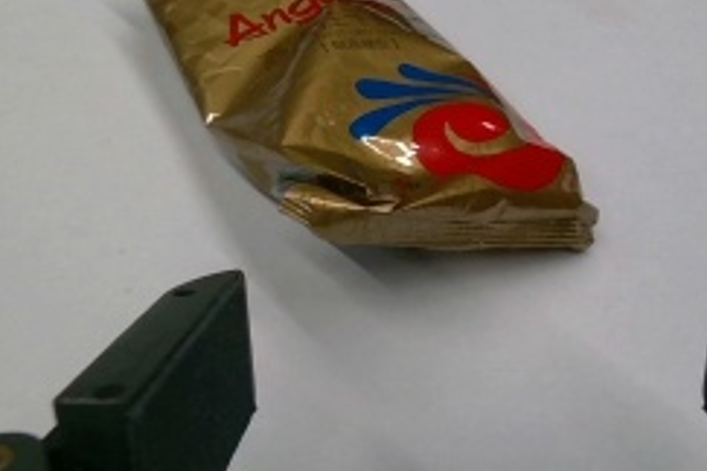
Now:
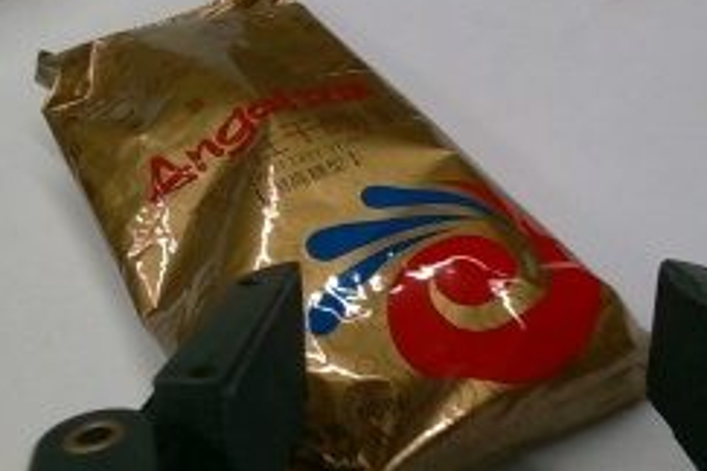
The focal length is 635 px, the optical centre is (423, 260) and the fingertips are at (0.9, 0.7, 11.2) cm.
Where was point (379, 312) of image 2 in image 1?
[406, 134]
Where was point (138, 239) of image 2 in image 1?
[211, 68]
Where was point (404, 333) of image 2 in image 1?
[423, 146]
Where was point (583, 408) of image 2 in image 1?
[538, 234]
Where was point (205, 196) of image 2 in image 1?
[273, 47]
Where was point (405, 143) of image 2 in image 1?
[432, 46]
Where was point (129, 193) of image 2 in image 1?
[207, 35]
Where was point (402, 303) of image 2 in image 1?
[424, 131]
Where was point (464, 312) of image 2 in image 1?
[465, 143]
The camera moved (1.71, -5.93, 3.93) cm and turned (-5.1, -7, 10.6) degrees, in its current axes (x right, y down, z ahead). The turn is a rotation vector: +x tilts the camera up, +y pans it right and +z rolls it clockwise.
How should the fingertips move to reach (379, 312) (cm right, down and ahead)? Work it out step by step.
In image 1: (406, 134)
Lens distortion: small
Corrected for the turn = (406, 134) rotated by (5.1, 7, -10.6) degrees = (455, 72)
Parallax in y = 72 - 312 = -240 px
Pixels from centre = 72 - 260 = -188 px
Depth = (focal length * move down - pixels from centre * move ahead) / parallax = (635 * (-5.93) - (-188) * 3.93) / (-240) = (-3765.55 - (-738.84)) / (-240) = -3026.71 / (-240) = 12.6 cm
Right of the camera = (x - centre x) * depth / focal length = (379 - 423) * 12.6 / 635 = -0.9 cm
Down from the camera = (y - centre y) * depth / focal length = (312 - 260) * 12.6 / 635 = 1.0 cm
Offset = (right, down, depth) - fingertips = (-0.9, 1.0, 12.6) - (0.9, 0.7, 11.2) = (-1.8, 0.3, 1.4) cm
Is that point where the fingertips would close? maybe
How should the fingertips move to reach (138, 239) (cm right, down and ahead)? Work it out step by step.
In image 1: (211, 68)
Lens distortion: small
Corrected for the turn = (211, 68) rotated by (5.1, 7, -10.6) degrees = (253, 48)
Parallax in y = 48 - 239 = -191 px
Pixels from centre = 48 - 260 = -212 px
Depth = (focal length * move down - pixels from centre * move ahead) / parallax = (635 * (-5.93) - (-212) * 3.93) / (-191) = (-3765.55 - (-833.16)) / (-191) = -2932.39 / (-191) = 15.4 cm
Right of the camera = (x - centre x) * depth / focal length = (138 - 423) * 15.4 / 635 = -6.9 cm
Down from the camera = (y - centre y) * depth / focal length = (239 - 260) * 15.4 / 635 = -0.5 cm
Offset = (right, down, depth) - fingertips = (-6.9, -0.5, 15.4) - (0.9, 0.7, 11.2) = (-7.8, -1.2, 4.2) cm
Is that point where the fingertips would close? no
